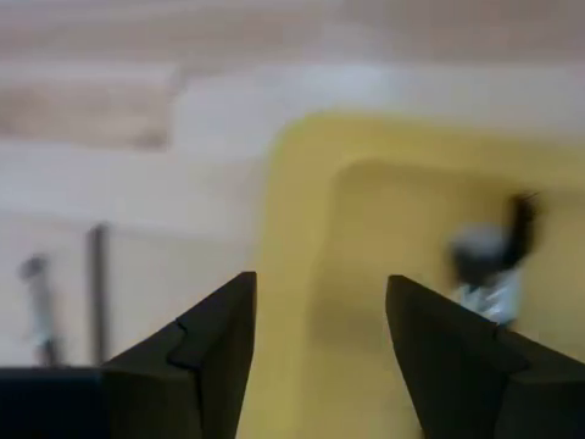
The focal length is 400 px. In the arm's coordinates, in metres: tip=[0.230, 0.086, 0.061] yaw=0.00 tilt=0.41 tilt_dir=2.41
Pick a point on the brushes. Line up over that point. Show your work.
Brushes: pixel (42, 307)
Going straight down, the gripper lands at: (360, 249)
Gap right in the image ≈ -0.193 m
Gap up in the image ≈ -0.047 m
Image right, in the arm's axes = (cos(yaw), sin(yaw)) = (cos(0.00), sin(0.00)) = (1.000, 0.000)
Image up, in the arm's axes = (-sin(yaw), cos(yaw)) = (0.000, 1.000)
Move = gap right × image right + gap up × image up = -0.193 × (1.000, 0.000) + (-0.047) × (0.000, 1.000) = (-0.193, -0.047) m
New position = tip + move = (0.230, 0.086) + (-0.193, -0.047) = (0.037, 0.039) m
Length of the move = √((-0.193)² + (-0.047)²) = 0.199 m
Lined up already (within 0.02 m)? 0.199 ≥ 0.02, so no
